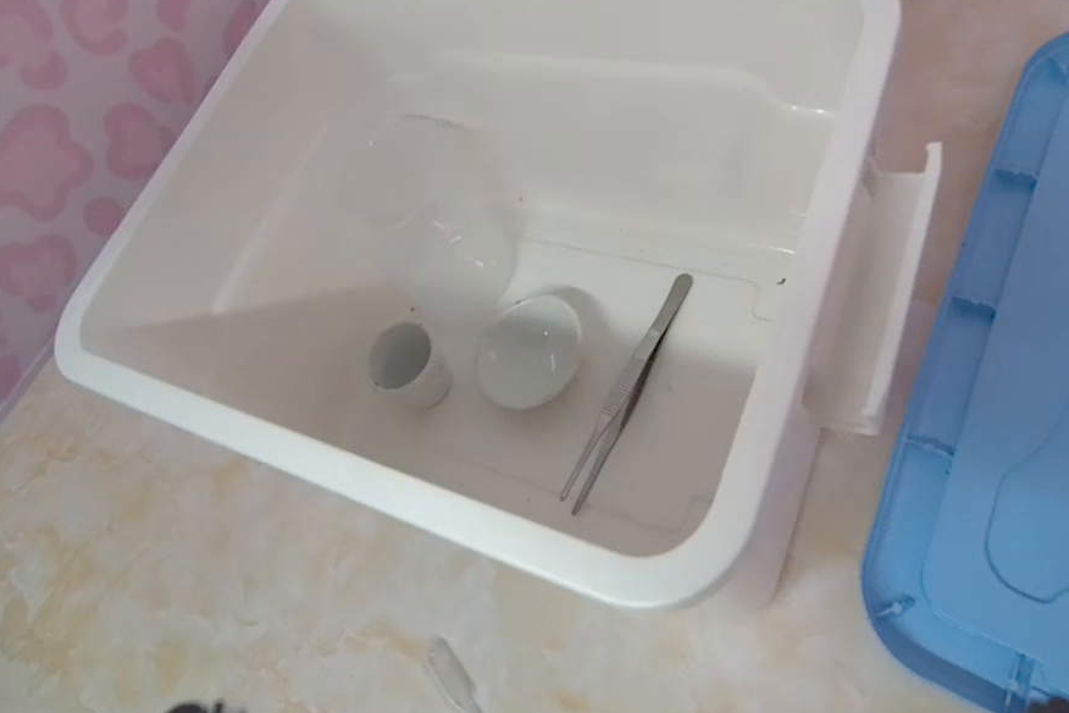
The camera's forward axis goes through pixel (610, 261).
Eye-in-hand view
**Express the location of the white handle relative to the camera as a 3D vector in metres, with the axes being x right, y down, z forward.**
0.096, -0.023, 0.283

